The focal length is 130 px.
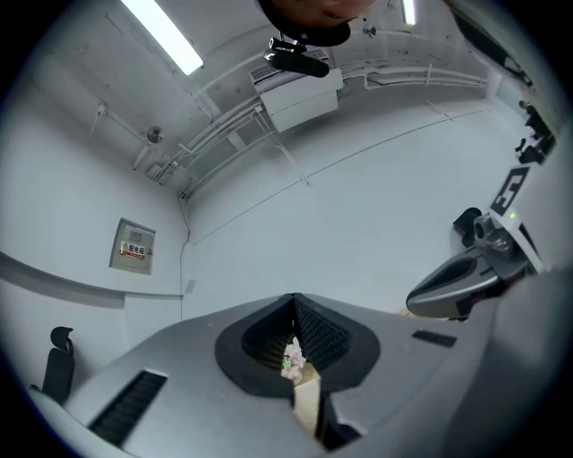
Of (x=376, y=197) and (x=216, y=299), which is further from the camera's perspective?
(x=216, y=299)

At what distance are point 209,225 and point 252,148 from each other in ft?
4.146

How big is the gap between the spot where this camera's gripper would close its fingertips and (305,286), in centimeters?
97.7

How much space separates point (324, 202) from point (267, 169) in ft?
2.813

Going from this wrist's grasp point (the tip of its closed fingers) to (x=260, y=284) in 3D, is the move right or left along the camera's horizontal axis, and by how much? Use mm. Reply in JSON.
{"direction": "left", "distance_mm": 251}

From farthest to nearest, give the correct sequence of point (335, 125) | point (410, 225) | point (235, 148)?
point (235, 148)
point (335, 125)
point (410, 225)

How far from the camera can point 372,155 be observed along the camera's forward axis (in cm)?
116.7

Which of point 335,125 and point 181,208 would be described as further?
point 181,208

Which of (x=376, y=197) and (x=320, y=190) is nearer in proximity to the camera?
(x=376, y=197)

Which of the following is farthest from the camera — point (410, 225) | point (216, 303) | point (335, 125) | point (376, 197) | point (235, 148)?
point (235, 148)

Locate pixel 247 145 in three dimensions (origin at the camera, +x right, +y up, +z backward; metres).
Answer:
(-0.601, 1.253, -1.787)

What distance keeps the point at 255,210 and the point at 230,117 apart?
123.7 centimetres

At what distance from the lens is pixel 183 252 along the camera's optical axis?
59.78 inches

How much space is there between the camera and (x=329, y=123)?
1.532m

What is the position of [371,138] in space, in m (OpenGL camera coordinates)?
(0.962, 1.052, -1.243)

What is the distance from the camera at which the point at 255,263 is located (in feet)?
3.950

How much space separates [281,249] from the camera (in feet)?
3.823

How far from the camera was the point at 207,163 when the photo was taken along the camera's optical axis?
1720 mm

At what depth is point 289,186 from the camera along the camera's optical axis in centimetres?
136.6

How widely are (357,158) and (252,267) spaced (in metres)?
1.506

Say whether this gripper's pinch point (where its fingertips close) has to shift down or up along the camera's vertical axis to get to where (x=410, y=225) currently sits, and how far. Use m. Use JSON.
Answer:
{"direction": "up", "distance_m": 0.078}

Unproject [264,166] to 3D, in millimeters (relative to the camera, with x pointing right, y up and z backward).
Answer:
(-293, 786, -1603)

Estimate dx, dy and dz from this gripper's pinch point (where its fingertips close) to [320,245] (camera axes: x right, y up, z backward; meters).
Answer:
(0.251, -0.081, -0.955)

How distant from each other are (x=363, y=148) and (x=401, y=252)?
1122mm

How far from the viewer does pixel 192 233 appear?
1.681 m

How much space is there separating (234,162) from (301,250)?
1.696 meters

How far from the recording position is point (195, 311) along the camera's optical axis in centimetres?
124.4
